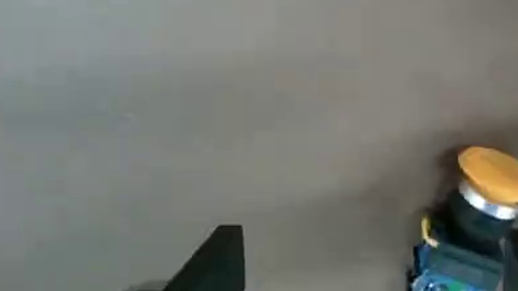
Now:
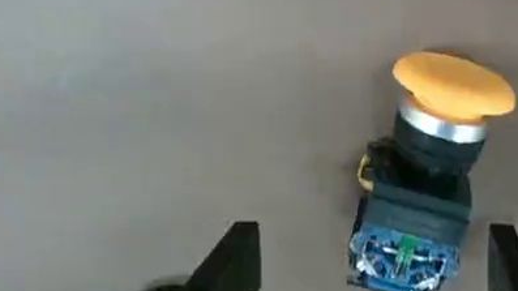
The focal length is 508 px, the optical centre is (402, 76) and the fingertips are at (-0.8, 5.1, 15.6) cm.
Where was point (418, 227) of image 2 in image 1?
[463, 275]
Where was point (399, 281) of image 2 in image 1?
out of view
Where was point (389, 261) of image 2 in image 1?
out of view
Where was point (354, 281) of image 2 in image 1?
out of view
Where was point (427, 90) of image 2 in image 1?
[481, 177]
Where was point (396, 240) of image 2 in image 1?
[446, 283]
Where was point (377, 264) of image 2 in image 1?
out of view
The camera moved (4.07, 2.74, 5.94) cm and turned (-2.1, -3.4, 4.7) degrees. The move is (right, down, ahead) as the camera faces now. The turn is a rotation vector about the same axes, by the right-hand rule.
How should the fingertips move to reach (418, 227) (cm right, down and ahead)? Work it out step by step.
Same point in image 1: (463, 275)
Lens distortion: small
Without the rotation = (463, 275) rotated by (2.1, 3.4, -4.7) degrees = (508, 249)
Shift in x = 508 − 418 = 90 px
Pixels from centre = 508 − 402 = 106 px
Depth = (focal length × move right − pixels from centre × move ahead) / shift = (508 × 4.07 − 106 × 5.94) / 90 = (2067.56 − 629.64) / 90 = 1437.92 / 90 = 16.0 cm
Right of the camera = (x − centre x) × depth / focal length = (418 − 402) × 16.0 / 508 = 0.5 cm
Down from the camera = (y − centre y) × depth / focal length = (227 − 76) × 16.0 / 508 = 4.8 cm
Offset = (right, down, depth) − fingertips = (0.5, 4.8, 16.0) − (-0.8, 5.1, 15.6) = (1.3, -0.3, 0.4) cm
Is that point where the fingertips would close? yes
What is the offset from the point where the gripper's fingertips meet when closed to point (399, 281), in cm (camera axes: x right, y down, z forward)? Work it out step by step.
Same point in image 1: out of view, so can't triangulate
Depth ≈ 16.4 cm
Right of the camera = (x − centre x) × depth / focal length = (399 − 402) × 16.4 / 508 = -0.1 cm
Down from the camera = (y − centre y) × depth / focal length = (281 − 76) × 16.4 / 508 = 6.6 cm
Offset = (right, down, depth) − fingertips = (-0.1, 6.6, 16.4) − (-0.8, 5.1, 15.6) = (0.7, 1.5, 0.8) cm
Is that point where the fingertips would close? maybe
